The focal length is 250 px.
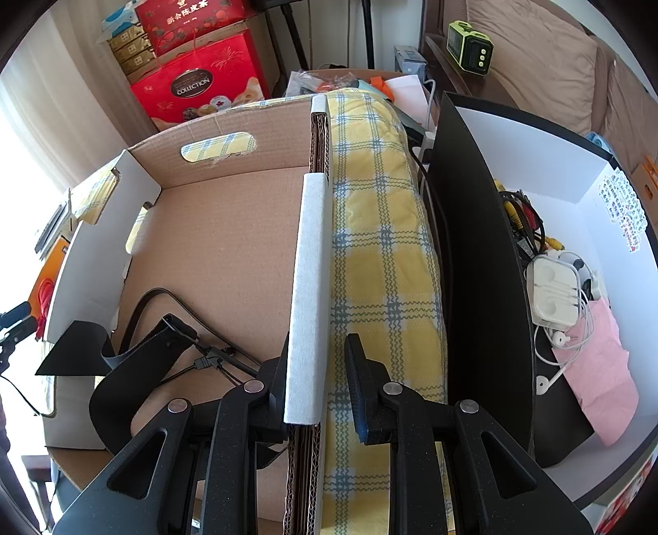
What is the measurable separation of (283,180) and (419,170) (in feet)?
0.477

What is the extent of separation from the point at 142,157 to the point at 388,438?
0.841ft

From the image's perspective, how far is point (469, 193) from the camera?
15.0 cm

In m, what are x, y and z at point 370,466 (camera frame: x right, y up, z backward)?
(0.025, -0.098, -0.100)

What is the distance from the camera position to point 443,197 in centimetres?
21.0

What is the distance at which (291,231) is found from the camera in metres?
0.161

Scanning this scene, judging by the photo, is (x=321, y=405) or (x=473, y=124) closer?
(x=321, y=405)

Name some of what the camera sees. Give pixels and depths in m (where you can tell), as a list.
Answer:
- pink cloth (592, 370)
- black-walled white box (472, 246): 0.150 m

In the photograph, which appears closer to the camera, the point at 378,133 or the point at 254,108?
the point at 254,108

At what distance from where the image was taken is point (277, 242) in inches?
6.26

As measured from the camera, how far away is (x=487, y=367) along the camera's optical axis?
0.116 metres

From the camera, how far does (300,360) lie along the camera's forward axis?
69mm

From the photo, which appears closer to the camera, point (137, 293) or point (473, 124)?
point (137, 293)

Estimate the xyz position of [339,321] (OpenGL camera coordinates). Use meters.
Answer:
(0.009, -0.026, -0.136)

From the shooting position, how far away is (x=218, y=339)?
5.34 inches

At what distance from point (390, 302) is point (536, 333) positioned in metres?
0.150

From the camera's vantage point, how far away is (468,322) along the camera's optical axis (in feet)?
0.492

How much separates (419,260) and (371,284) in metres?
0.034
